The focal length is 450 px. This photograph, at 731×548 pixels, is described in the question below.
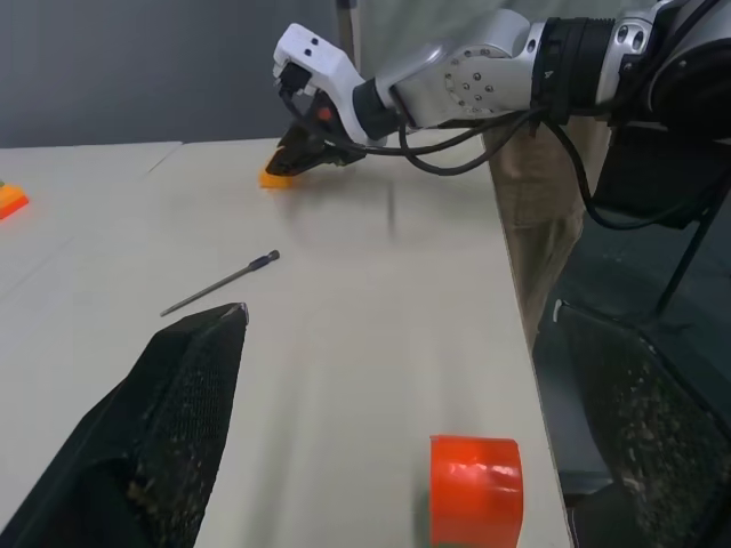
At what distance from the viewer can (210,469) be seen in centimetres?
7.8

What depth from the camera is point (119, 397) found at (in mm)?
65

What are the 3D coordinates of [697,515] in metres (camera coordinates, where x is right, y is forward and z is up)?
(0.046, 0.062, -0.033)

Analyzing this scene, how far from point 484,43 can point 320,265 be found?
18.9cm

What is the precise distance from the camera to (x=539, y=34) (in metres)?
0.284

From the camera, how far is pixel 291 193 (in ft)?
1.484

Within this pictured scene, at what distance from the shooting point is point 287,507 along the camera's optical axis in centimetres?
20.0

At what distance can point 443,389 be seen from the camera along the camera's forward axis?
243mm

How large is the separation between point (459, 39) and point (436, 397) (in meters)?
0.238

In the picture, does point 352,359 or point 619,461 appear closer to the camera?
point 619,461

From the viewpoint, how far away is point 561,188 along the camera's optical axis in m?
0.649

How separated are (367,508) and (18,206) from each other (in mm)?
531

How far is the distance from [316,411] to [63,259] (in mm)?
304

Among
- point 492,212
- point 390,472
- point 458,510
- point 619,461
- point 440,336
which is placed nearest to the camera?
point 619,461

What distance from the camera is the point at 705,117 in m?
0.250

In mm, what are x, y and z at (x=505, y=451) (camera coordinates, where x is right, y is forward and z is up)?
(49, 156, -61)

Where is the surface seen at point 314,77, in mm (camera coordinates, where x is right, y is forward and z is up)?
(-39, 356, 159)

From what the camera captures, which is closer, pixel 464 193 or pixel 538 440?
pixel 538 440

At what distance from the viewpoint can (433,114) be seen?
13.67 inches

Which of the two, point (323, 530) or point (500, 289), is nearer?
point (323, 530)

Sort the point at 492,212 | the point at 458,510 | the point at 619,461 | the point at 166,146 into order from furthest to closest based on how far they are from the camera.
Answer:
the point at 166,146
the point at 492,212
the point at 458,510
the point at 619,461

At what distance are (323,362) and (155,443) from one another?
0.208 metres

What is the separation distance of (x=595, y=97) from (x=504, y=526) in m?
0.256
